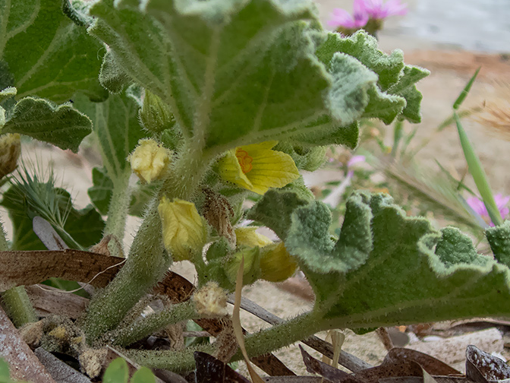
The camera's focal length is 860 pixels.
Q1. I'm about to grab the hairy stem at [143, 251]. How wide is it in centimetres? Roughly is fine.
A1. 1cm

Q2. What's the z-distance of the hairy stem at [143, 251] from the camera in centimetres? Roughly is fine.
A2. 20cm

